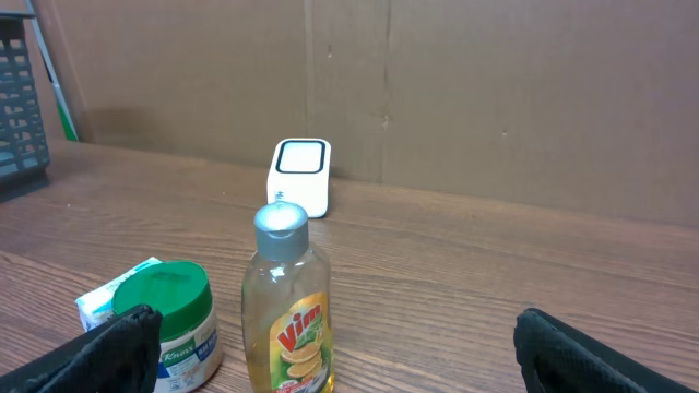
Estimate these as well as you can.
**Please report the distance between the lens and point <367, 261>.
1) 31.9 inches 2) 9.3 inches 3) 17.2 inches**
3

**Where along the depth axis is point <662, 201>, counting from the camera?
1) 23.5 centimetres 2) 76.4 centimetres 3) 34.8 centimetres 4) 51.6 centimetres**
4

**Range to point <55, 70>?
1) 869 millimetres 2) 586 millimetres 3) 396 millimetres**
1

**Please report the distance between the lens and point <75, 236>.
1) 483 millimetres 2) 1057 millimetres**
1

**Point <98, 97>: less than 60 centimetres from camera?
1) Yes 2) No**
2

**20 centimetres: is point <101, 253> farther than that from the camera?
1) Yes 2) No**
1

